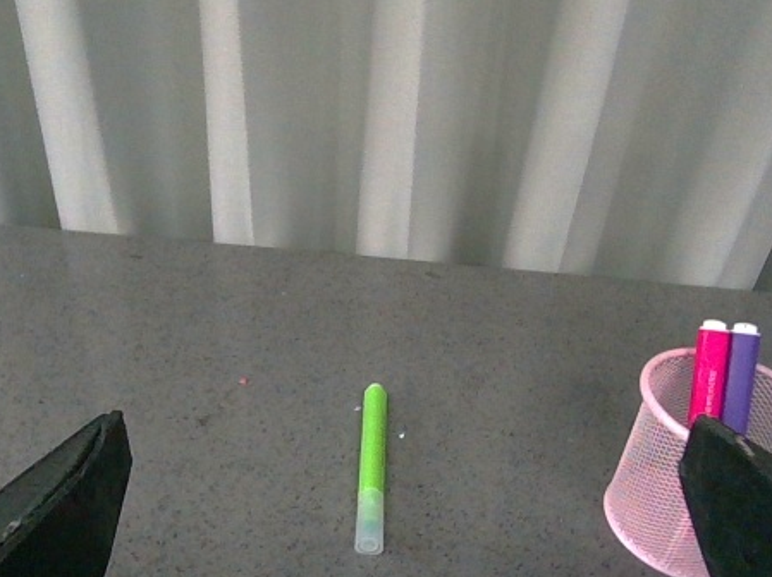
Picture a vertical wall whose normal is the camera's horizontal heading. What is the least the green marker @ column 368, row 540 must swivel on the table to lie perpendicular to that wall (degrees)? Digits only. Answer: 2
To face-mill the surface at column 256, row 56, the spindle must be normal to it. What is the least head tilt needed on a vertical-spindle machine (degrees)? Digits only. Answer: 90
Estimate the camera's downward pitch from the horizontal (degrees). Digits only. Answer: 30
